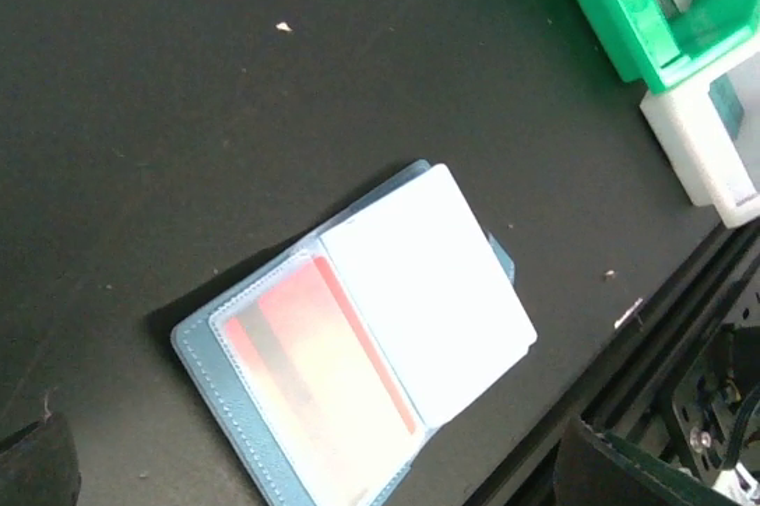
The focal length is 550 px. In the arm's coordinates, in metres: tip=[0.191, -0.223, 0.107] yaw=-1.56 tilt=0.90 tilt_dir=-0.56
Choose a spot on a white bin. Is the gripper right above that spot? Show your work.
White bin: pixel (718, 167)
Where the gripper would land: (145, 433)
Gap right in the image ≈ 0.380 m
Gap up in the image ≈ 0.178 m
Image right, in the arm's axes = (cos(yaw), sin(yaw)) = (cos(-1.56), sin(-1.56)) = (0.011, -1.000)
Image up, in the arm's axes = (-sin(yaw), cos(yaw)) = (1.000, 0.011)
Move = gap right · image right + gap up · image up = 0.380 · (0.011, -1.000) + 0.178 · (1.000, 0.011) = (0.182, -0.378) m
New position = tip + move = (0.191, -0.223) + (0.182, -0.378) = (0.373, -0.601) m
Distance to move = √(0.182² + (-0.378)²) = 0.420 m
Lined up (within 0.02 m)? 0.420 ≥ 0.02, so no
